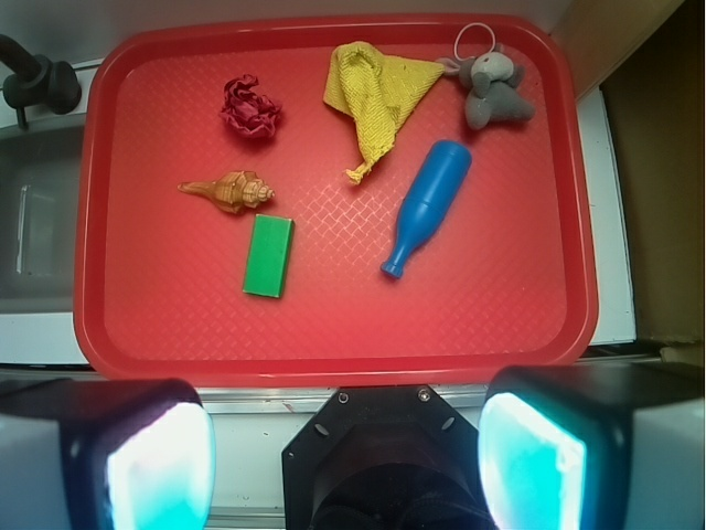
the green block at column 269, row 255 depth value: 281 mm.
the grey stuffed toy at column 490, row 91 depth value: 274 mm.
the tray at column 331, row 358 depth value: 285 mm.
